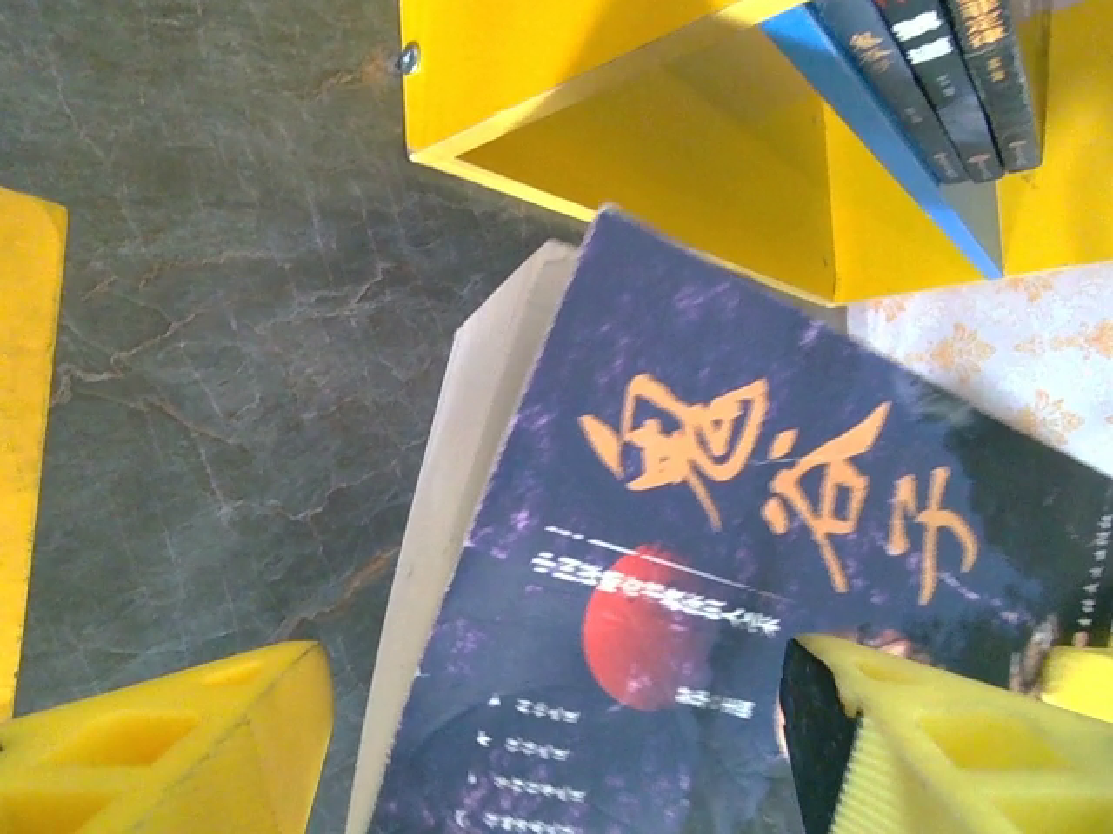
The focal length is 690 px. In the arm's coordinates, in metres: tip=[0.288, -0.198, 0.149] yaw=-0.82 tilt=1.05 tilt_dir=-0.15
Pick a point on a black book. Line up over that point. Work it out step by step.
Black book: at (936, 56)
Spot straight below the gripper: (137, 594)
Offset right in the picture ≈ 0.151 m
Offset up in the picture ≈ 0.157 m
Picture right, in the arm's axes = (cos(yaw), sin(yaw)) = (cos(-0.82), sin(-0.82)) = (0.682, -0.731)
Picture up, in the arm's axes = (-sin(yaw), cos(yaw)) = (0.731, 0.682)
Move = offset right × picture right + offset up × picture up = 0.151 × (0.682, -0.731) + 0.157 × (0.731, 0.682) = (0.218, -0.003) m
Target = tip + move = (0.288, -0.198) + (0.218, -0.003) = (0.506, -0.201) m
Distance to move = √(0.218² + (-0.003)²) = 0.218 m
Lined up before the move (within 0.02 m)? 0.218 ≥ 0.02, so no
